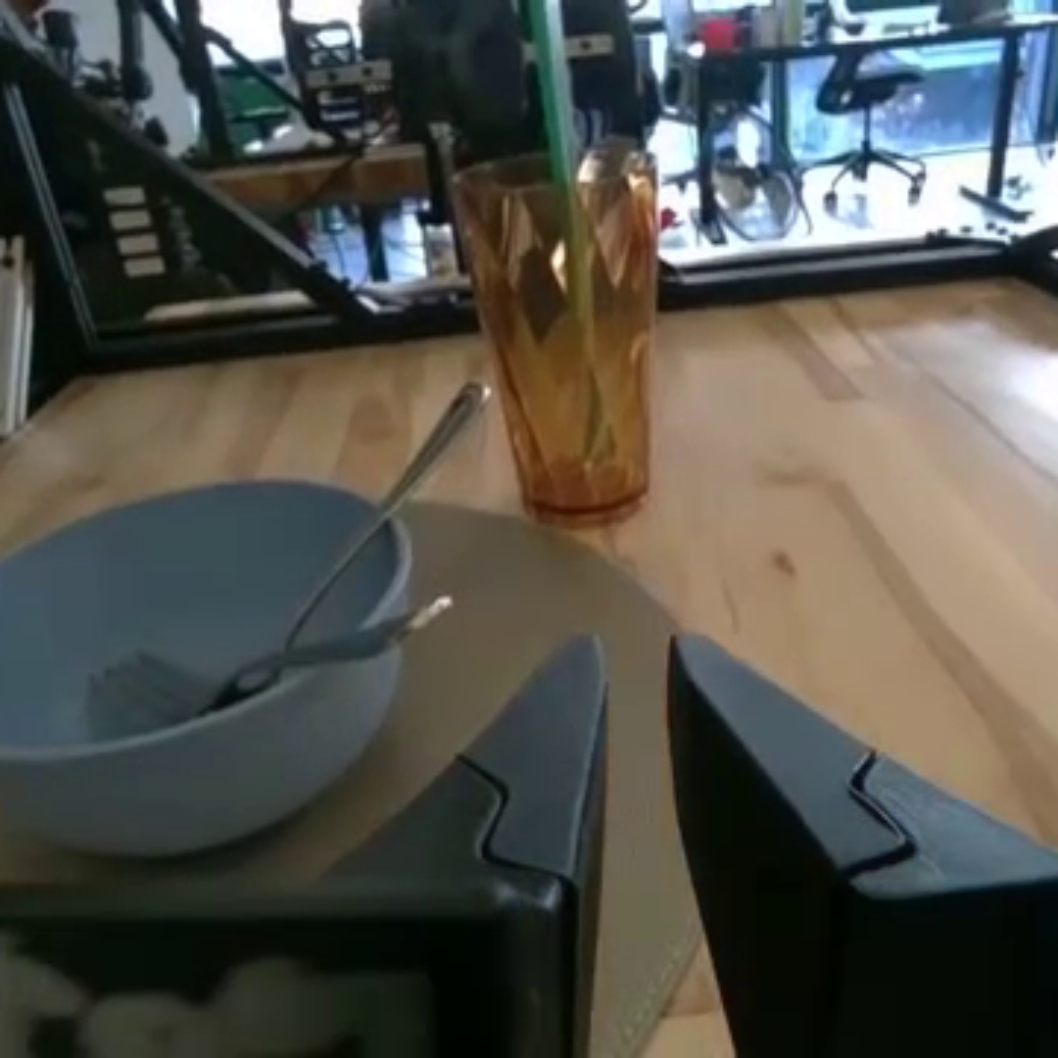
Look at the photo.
How far away does the amber tumbler sit from the point where this was shot?
A) 31.7 in
B) 15.4 in
B
how long is the amber tumbler actually, not in the image
A) 9.9 in
B) 2.2 in
C) 3.6 in
D) 6.0 in
D
the amber tumbler how wide
A) 5.1 in
B) 2.8 in
B
How far is the blue bowl at (177, 574) to the utensil at (151, 695)?
A) 1.0 in
B) 1.8 in
C) 0.6 in
B
